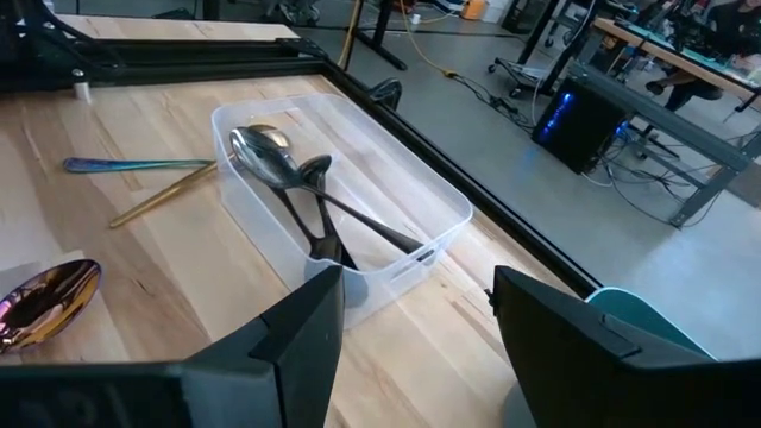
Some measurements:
Q1. The gold spoon at (162, 194) is staying where it is; to get the iridescent utensil at (41, 307) there, must it go farther from the camera or closer to it?
A1. farther

Q2. Which way in the image, up or down, should the robot move the gold spoon at (162, 194) to put it at the iridescent utensil at (41, 307)?
A2. down

Q3. Does the iridescent utensil at (41, 307) have to shift right to be in line with the gripper, which stays put? Reply YES or NO.
A3. YES

Q4. Are the gripper's fingertips right or left of the gold spoon at (162, 194) from this viewpoint?
A4. right

